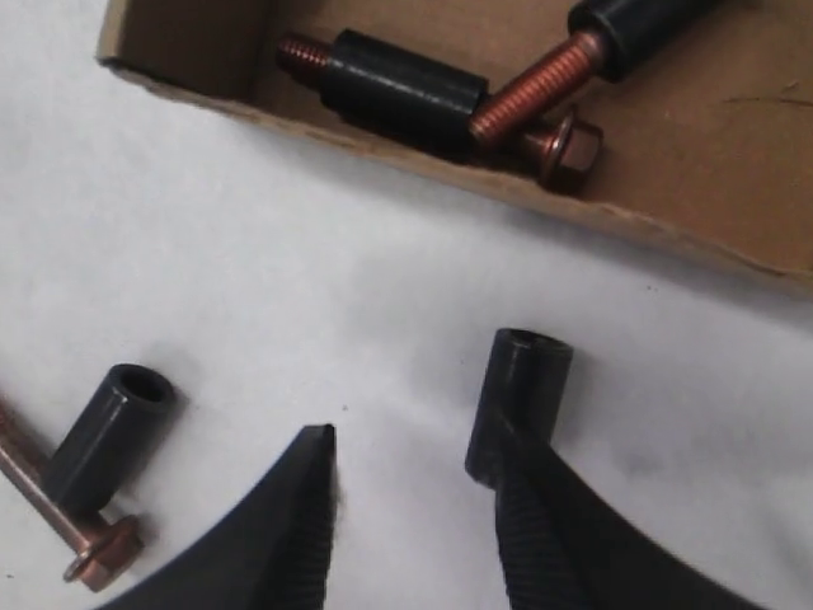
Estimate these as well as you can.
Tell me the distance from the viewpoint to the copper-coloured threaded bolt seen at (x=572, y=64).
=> About 13.3 cm
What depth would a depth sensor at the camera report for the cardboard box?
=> About 15.2 cm
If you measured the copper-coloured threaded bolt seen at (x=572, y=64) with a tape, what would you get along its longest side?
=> About 3.3 cm
